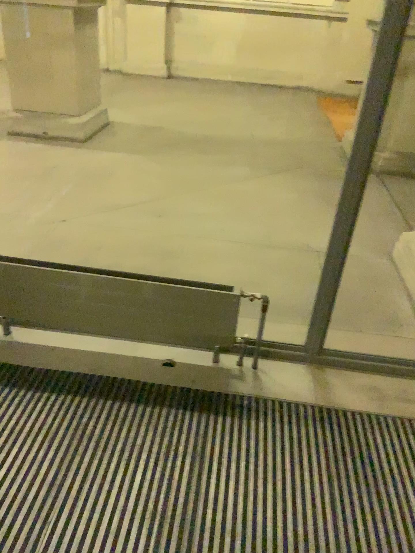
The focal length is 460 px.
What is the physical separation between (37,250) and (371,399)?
6.85 ft

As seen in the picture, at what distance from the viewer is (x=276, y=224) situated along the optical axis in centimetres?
340

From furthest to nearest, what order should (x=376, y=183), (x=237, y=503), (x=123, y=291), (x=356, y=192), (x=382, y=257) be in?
1. (x=376, y=183)
2. (x=382, y=257)
3. (x=123, y=291)
4. (x=356, y=192)
5. (x=237, y=503)

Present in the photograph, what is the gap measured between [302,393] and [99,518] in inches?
36.9

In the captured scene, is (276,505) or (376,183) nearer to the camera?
(276,505)

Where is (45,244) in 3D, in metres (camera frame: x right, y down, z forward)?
(-1.03, -0.17, 2.91)

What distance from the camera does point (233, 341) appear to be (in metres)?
2.05

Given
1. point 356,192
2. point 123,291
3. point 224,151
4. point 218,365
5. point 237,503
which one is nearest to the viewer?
point 237,503

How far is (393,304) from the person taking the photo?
258 centimetres

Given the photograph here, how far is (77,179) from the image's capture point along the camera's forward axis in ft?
12.8

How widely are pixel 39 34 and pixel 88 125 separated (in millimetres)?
923

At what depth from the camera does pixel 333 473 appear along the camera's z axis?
1625 millimetres

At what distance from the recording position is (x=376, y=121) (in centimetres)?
155

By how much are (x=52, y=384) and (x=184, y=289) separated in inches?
26.4

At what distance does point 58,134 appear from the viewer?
15.7ft

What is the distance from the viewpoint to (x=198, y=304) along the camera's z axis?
1904 millimetres

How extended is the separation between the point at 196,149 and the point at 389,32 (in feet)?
11.4

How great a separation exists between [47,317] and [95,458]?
0.70 metres

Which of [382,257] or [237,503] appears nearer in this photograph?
[237,503]

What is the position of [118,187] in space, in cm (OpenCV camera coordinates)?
(-73, -68, 379)

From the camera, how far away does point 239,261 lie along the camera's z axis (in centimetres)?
292

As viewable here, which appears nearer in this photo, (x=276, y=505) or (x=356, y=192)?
(x=276, y=505)

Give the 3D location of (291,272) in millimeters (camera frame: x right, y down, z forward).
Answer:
(531, 10, 2854)
